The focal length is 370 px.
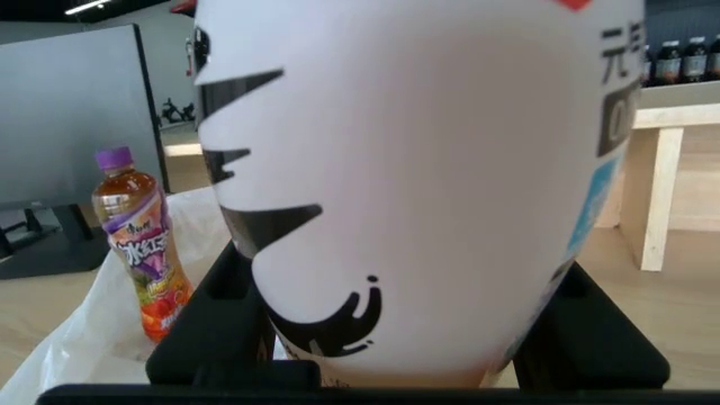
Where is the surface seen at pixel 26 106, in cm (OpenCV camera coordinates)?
(-63.7, -18.4, 69.9)

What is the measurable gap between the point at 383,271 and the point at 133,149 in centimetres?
72.9

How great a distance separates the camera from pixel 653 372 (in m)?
0.06

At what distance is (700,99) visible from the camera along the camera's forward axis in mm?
354

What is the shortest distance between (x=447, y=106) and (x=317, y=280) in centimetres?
3.7

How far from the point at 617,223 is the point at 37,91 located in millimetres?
991

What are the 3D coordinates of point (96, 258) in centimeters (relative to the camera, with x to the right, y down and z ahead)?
(-49.4, 10.6, 68.7)

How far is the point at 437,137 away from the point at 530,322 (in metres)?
0.05

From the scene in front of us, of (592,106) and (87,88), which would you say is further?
(87,88)

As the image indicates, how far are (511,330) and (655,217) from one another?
0.41 meters

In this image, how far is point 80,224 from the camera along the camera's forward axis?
0.77 meters

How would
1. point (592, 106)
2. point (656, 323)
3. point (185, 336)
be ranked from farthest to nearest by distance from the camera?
point (656, 323) > point (185, 336) > point (592, 106)

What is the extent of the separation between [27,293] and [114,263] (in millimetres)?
372

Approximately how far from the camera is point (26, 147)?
0.72m

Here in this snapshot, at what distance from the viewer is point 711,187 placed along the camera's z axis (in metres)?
0.41

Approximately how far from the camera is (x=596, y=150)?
0.06m

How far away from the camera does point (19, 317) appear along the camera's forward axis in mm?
558

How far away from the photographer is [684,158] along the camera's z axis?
16.09 inches

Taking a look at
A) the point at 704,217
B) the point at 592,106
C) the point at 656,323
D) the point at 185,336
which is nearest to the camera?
the point at 592,106

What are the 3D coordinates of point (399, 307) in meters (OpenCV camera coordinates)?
(0.007, 0.019, 0.064)

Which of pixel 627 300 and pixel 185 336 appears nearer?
pixel 185 336

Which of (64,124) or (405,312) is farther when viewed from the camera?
(64,124)

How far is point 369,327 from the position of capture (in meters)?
0.07
